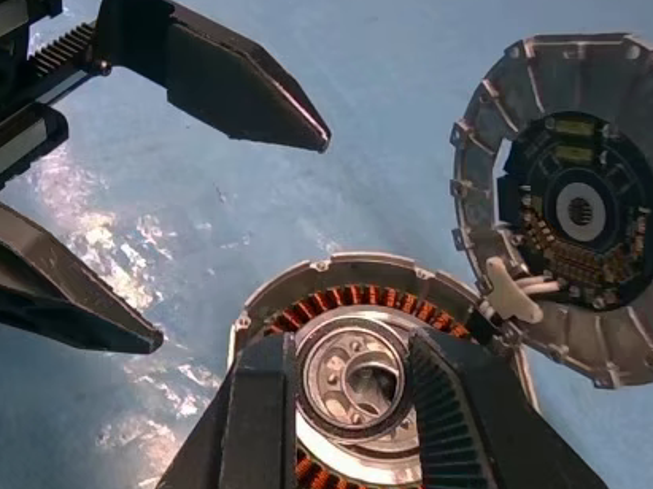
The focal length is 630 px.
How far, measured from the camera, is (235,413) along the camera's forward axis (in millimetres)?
75

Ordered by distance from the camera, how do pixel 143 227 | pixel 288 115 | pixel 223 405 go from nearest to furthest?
pixel 223 405
pixel 288 115
pixel 143 227

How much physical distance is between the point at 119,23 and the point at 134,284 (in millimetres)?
100

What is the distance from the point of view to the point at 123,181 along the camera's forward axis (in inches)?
10.63

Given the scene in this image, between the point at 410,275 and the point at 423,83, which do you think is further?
the point at 423,83

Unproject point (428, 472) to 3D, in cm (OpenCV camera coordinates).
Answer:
(1.4, 3.2, 8.8)

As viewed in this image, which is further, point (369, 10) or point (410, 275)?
point (369, 10)

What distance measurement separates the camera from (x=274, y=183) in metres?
0.279

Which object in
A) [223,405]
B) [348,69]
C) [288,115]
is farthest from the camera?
[348,69]

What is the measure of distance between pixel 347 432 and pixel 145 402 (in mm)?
76

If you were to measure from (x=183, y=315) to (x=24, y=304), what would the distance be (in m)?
0.115

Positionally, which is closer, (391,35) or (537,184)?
(537,184)

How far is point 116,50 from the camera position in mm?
180

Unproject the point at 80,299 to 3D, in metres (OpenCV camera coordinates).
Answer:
(-0.047, 0.010, 0.117)

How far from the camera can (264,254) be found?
0.254 m

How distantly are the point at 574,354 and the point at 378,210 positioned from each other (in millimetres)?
122

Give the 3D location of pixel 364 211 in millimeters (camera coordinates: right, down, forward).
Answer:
(16, -14, 271)

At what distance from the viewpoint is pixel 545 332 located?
0.569 feet

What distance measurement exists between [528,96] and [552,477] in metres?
0.117

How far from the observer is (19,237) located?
119mm

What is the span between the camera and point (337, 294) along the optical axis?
7.78 inches

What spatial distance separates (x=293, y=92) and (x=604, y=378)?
0.106m

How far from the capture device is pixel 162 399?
0.685 feet
